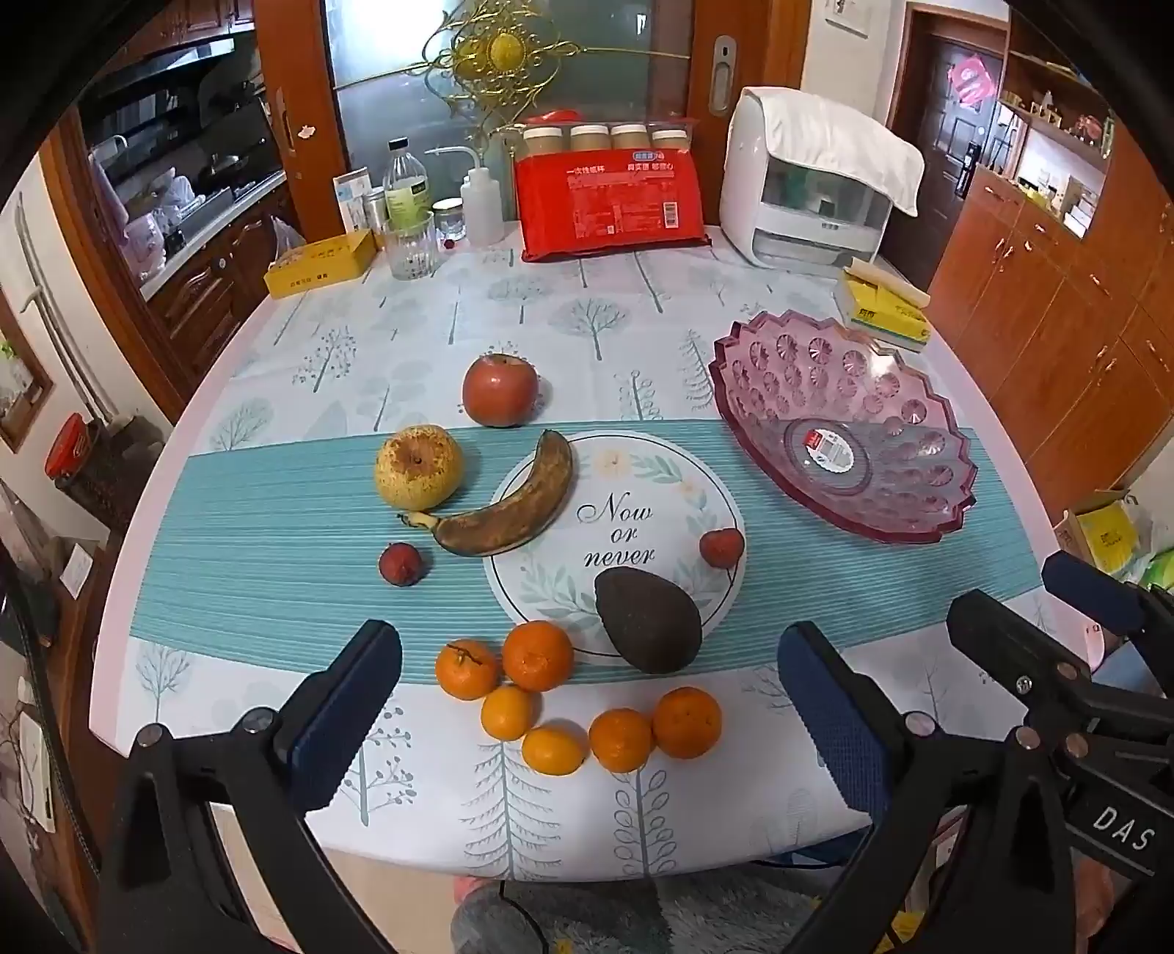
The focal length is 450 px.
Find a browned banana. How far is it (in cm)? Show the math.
Location: (514, 500)
Edge pixels: (439, 544), (575, 463)
Apparent size = √((575 − 439)² + (544 − 463)²) = 158 px
Real size ≈ 12.1 cm
Distance from the camera = focal length × real size / apparent size = 450 × 12.1 / 158 = 34.5 cm
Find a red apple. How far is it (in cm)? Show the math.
Location: (501, 390)
Edge pixels: (461, 390), (538, 390)
Apparent size = 538 − 461 = 77 px
Real size ≈ 6.7 cm
Distance from the camera = focal length × real size / apparent size = 450 × 6.7 / 77 = 39.2 cm
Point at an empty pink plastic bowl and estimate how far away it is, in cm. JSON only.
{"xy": [764, 368], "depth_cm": 40.6}
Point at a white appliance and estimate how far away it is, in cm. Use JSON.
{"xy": [808, 191], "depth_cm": 47.8}
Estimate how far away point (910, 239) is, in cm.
205.8
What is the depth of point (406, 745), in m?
0.25
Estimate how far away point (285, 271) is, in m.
0.54
